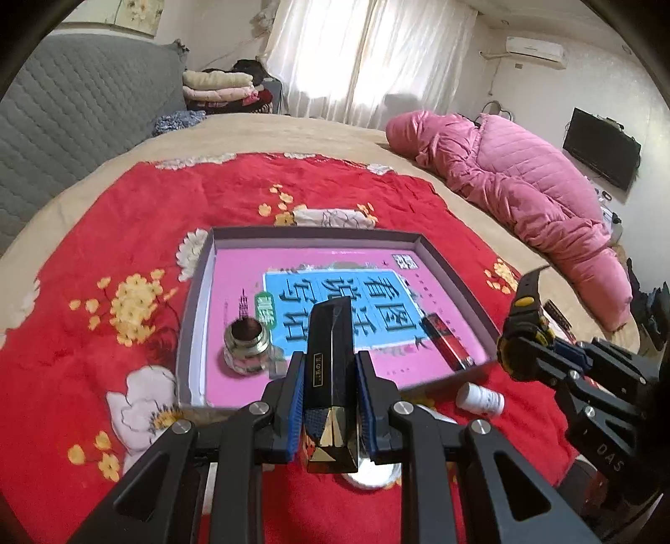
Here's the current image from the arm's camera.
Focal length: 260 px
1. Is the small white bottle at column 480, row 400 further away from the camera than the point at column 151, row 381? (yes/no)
Yes
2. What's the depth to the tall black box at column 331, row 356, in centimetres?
About 10.8 cm from the camera.
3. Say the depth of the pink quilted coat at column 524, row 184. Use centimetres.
60.3 cm from the camera.
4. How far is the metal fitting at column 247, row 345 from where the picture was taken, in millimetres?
I'd say 180 mm.
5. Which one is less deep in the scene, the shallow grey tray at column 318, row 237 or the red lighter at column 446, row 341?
The red lighter, by the look of it.
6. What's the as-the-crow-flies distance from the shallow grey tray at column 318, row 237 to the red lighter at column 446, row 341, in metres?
Estimated: 0.205 m.
